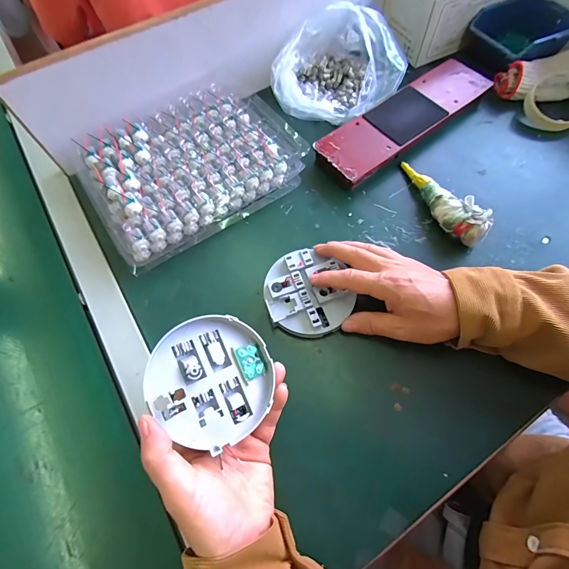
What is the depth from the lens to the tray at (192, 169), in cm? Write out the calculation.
Edge pixels: (97, 214), (281, 116)
Real span across the line of sight ≈ 28.0 cm
Span in the image = √((281 − 97)² + (214 − 116)²) = 208 px
Focal length ≈ 320 px
Distance from the camera = focal length × real span ÷ span in the image = 320 × 28.0 ÷ 208 = 43.1 cm
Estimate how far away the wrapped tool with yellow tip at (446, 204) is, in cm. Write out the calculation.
Edge pixels: (400, 165), (490, 229)
Real span across the line of sight ≈ 14.0 cm
Span in the image = √((490 − 400)² + (229 − 165)²) = 110 px
Distance from the camera = focal length × real span ÷ span in the image = 320 × 14.0 ÷ 110 = 40.7 cm
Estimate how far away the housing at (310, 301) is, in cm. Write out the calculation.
Edge pixels: (263, 294), (356, 294)
Real span across the line of sight ≈ 10.6 cm
Span in the image = 356 − 263 = 93 px
Distance from the camera = focal length × real span ÷ span in the image = 320 × 10.6 ÷ 93 = 36.5 cm
